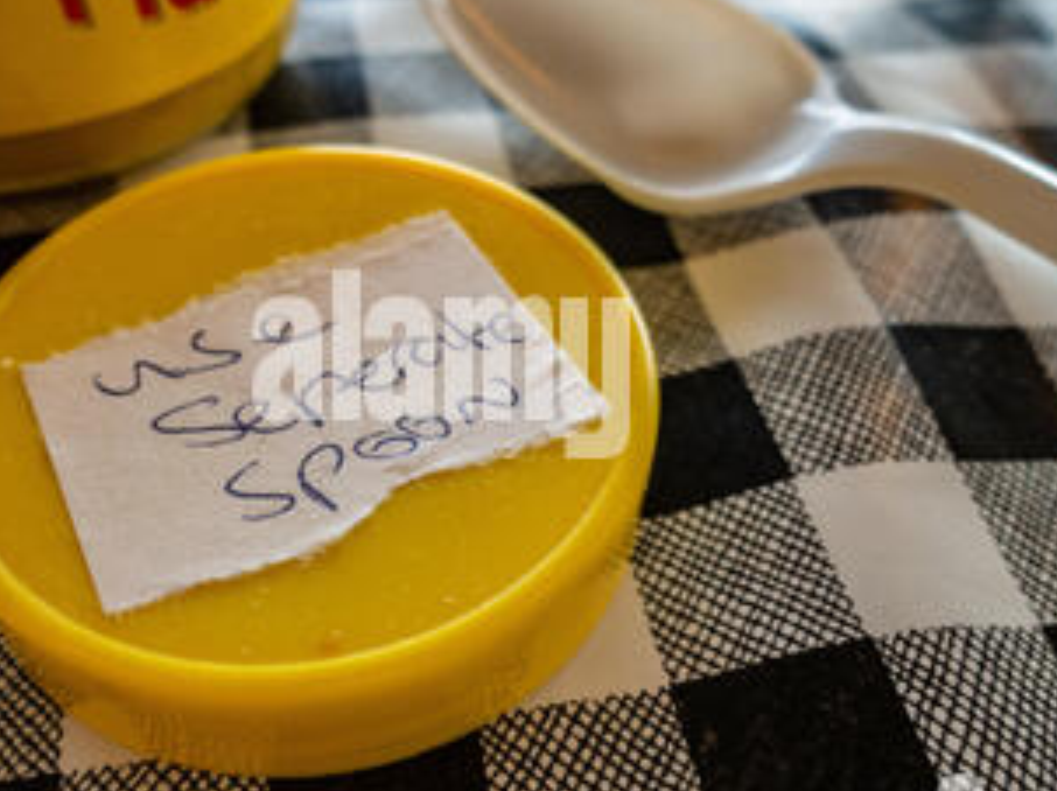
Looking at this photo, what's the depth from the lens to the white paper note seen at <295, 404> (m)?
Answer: approximately 0.145 m
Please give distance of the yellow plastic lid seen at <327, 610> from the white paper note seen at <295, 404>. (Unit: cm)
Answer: approximately 2.7 cm
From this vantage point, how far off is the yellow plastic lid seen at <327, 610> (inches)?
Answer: approximately 5.0 in
